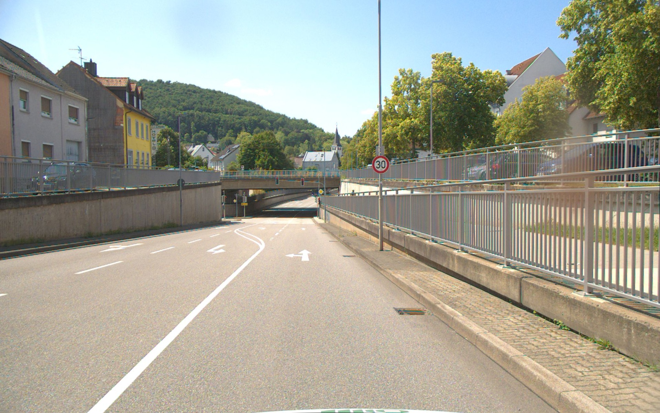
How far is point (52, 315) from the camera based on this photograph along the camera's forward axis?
7.75 meters

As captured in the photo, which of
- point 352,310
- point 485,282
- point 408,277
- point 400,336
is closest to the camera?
point 400,336

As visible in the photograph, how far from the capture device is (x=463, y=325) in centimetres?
696

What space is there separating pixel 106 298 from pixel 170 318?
239 centimetres

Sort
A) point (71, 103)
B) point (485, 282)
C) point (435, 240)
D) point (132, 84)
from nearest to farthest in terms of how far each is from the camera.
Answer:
point (485, 282), point (435, 240), point (71, 103), point (132, 84)

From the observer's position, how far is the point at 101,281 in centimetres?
1140

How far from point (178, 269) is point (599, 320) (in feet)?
34.5

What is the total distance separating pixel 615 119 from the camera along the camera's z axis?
58.2 feet

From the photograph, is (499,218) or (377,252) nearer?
(499,218)

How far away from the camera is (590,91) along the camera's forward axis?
20165mm

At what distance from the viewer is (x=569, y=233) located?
664 cm

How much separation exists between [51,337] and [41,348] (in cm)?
43

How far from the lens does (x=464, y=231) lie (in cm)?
1087

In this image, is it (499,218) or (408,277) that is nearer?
(499,218)

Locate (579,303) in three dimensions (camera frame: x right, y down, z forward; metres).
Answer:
(2.64, 1.03, 6.01)

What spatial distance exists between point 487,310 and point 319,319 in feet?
7.58

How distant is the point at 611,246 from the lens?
5.75 m

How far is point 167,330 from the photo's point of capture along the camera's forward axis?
6.88 metres

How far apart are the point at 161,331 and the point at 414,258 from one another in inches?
374

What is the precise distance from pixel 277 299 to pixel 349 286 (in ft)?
6.69

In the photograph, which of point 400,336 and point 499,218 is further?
point 499,218

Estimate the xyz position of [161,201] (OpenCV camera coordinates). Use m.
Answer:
(-11.86, -0.08, 37.78)

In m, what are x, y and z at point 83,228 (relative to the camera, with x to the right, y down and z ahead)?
(-11.05, 1.03, 24.35)
